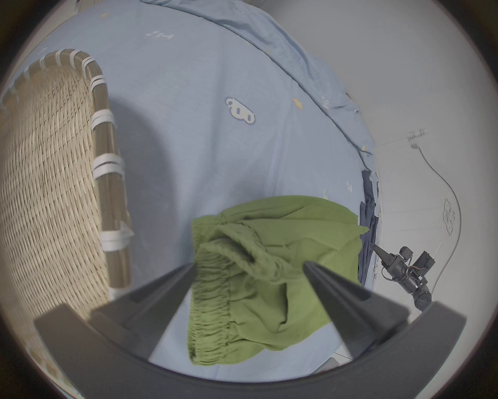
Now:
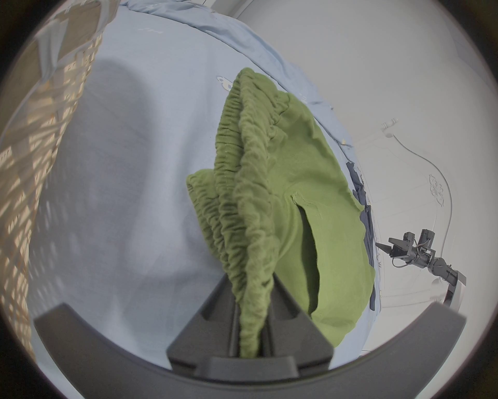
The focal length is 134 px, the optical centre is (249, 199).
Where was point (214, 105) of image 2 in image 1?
[219, 144]
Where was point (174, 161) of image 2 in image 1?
[184, 212]
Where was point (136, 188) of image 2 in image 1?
[159, 235]
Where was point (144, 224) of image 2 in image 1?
[166, 257]
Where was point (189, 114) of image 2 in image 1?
[195, 162]
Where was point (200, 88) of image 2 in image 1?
[206, 123]
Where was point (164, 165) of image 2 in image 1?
[176, 217]
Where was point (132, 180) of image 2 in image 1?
[156, 230]
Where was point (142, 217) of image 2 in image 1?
[165, 253]
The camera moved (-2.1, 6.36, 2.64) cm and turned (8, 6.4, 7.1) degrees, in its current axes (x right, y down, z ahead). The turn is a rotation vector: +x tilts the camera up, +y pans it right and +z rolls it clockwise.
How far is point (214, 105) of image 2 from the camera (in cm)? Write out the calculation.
Match in image 1: (219, 144)
Lens distortion: too large to triangulate
Depth ≈ 12.5 cm
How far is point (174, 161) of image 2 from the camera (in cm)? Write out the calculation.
Match in image 1: (184, 212)
Lens distortion: too large to triangulate
Depth ≈ 8.4 cm
